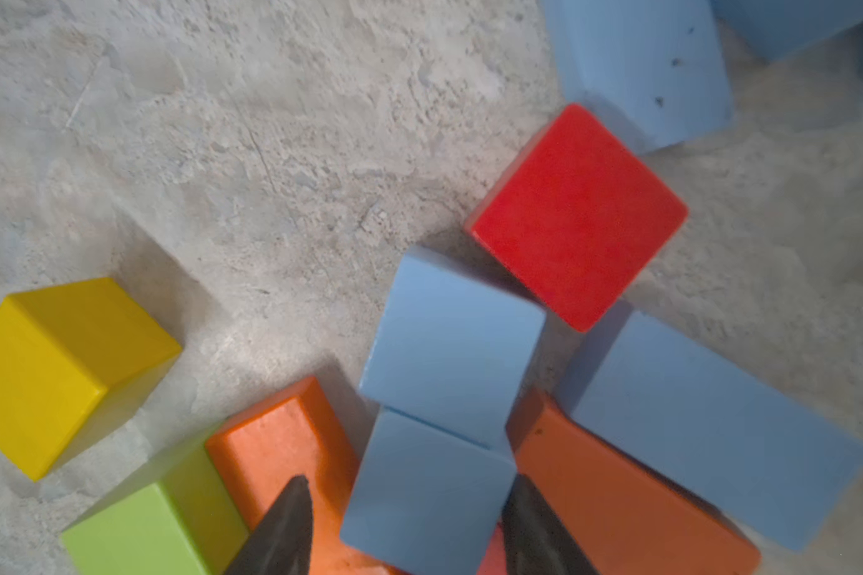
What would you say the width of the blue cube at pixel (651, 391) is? roughly 3.0 centimeters
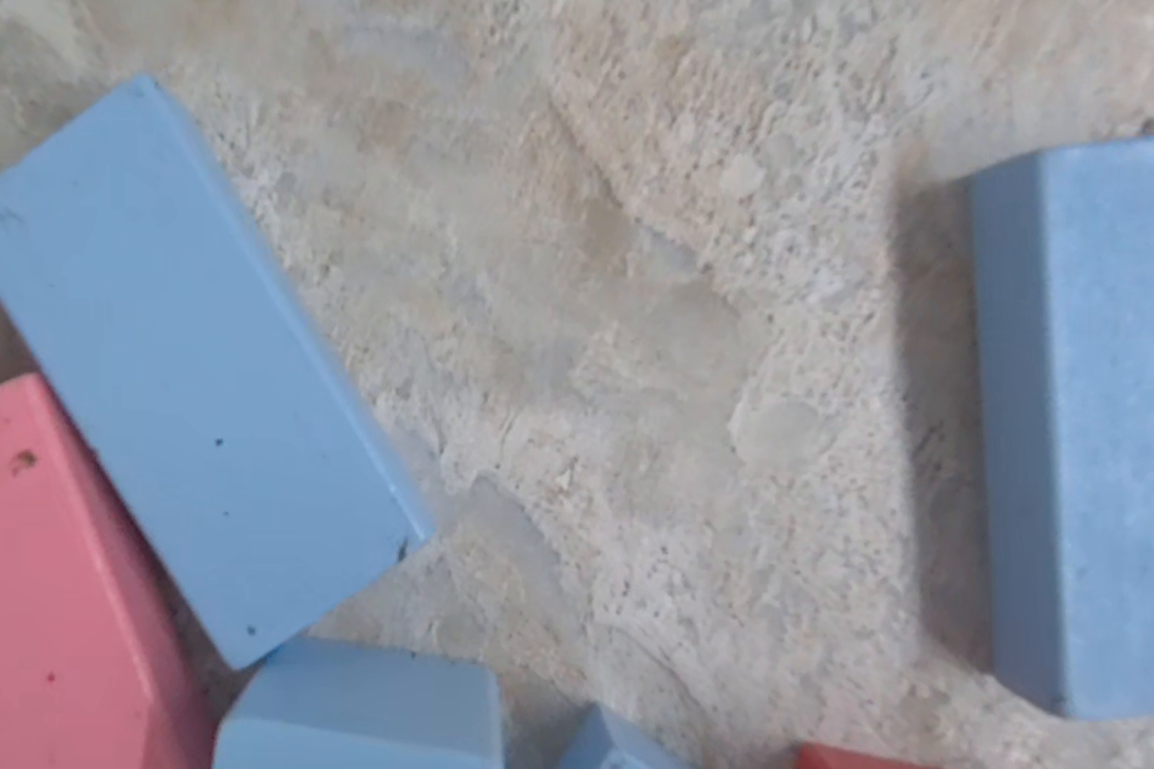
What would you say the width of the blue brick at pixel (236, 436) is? roughly 2.8 centimeters
